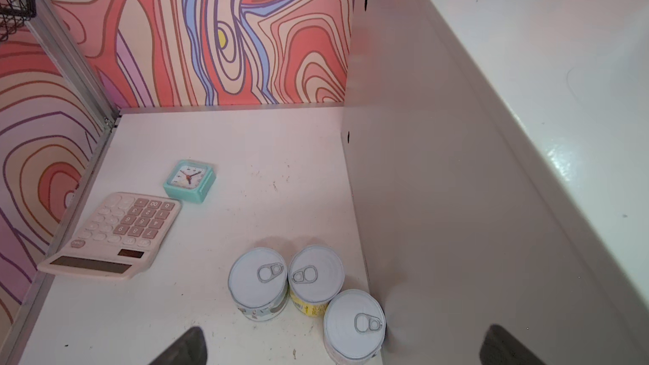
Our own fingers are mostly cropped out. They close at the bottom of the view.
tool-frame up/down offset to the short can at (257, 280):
down: 7.0 in
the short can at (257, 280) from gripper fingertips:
11.7 in
